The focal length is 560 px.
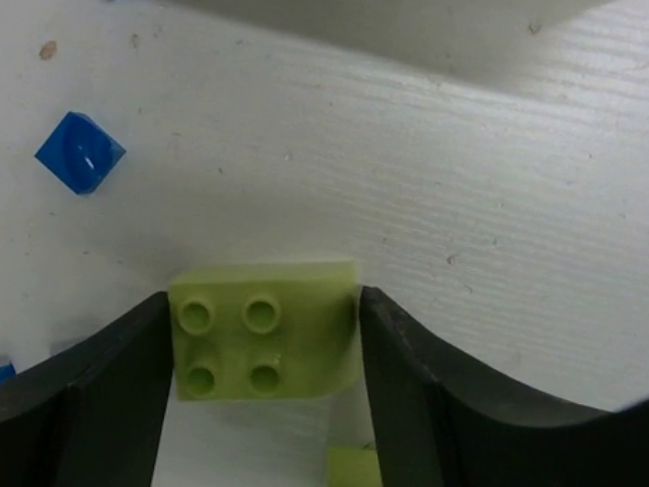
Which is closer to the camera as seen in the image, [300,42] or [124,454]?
[124,454]

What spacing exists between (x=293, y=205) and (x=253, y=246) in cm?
1.6

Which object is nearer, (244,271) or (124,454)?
(124,454)

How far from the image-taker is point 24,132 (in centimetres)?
14.8

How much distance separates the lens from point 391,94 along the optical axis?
147mm

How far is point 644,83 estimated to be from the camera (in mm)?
146

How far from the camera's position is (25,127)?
14.8 centimetres

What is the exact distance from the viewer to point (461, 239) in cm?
15.3

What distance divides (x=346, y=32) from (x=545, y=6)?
2.00 inches

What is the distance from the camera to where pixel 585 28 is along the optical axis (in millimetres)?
144

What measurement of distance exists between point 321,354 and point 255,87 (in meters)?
0.072

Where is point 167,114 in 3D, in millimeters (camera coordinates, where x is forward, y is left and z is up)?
(148, 43, 35)

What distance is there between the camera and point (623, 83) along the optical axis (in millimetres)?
146

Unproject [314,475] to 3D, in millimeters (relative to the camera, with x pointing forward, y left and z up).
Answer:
(165, 3, -68)

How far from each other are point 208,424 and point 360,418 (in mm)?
45

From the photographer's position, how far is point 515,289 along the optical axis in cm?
15.5

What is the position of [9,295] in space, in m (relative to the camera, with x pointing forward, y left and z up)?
(0.156, 0.092, -0.015)

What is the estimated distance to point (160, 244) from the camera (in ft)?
0.504

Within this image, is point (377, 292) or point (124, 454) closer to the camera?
point (124, 454)

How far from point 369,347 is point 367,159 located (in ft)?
0.163

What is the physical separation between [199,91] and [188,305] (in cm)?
5.7
